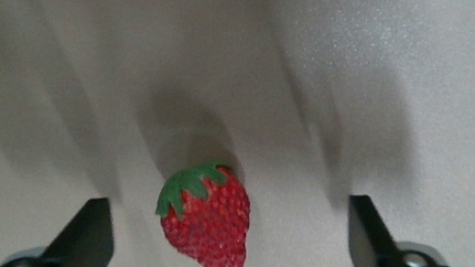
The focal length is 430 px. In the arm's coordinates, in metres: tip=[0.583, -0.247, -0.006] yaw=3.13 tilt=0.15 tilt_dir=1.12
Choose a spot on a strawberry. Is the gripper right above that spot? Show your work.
Strawberry: at (204, 202)
Where the gripper would land: (231, 229)
Error right in the image ≈ -0.005 m
Error up in the image ≈ 0.023 m
Image right, in the arm's axes = (cos(yaw), sin(yaw)) = (cos(3.13), sin(3.13)) = (-1.000, 0.012)
Image up, in the arm's axes = (-sin(yaw), cos(yaw)) = (-0.012, -1.000)
Move = error right × image right + error up × image up = -0.005 × (-1.000, 0.012) + 0.023 × (-0.012, -1.000) = (0.005, -0.023) m
Target = tip + move = (0.583, -0.247) + (0.005, -0.023) = (0.588, -0.270) m
Distance to move = √(0.005² + (-0.023)²) = 0.024 m
Lined up (within 0.02 m)? 0.024 ≥ 0.02, so no
